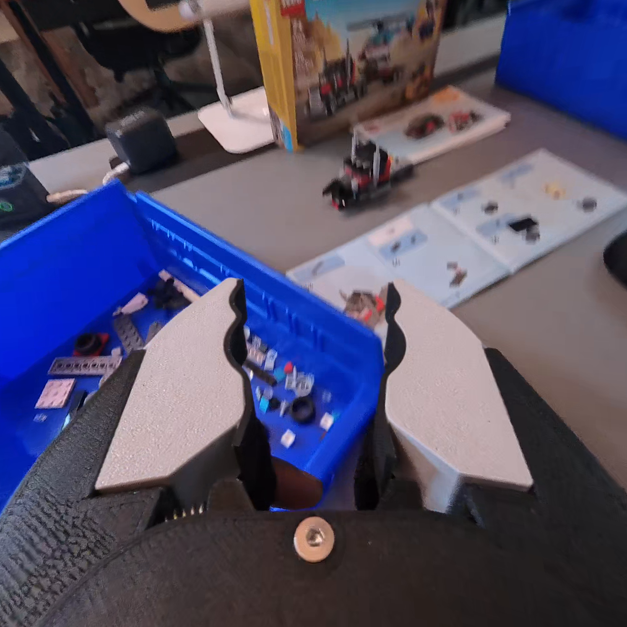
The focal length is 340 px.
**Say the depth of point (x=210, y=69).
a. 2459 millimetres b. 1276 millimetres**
a

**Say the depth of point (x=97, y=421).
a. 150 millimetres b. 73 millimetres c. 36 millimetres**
b

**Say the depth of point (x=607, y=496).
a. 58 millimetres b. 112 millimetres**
a

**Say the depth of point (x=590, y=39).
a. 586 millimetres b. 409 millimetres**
b

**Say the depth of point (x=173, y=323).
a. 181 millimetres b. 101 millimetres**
b

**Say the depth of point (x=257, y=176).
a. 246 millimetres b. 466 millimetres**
b

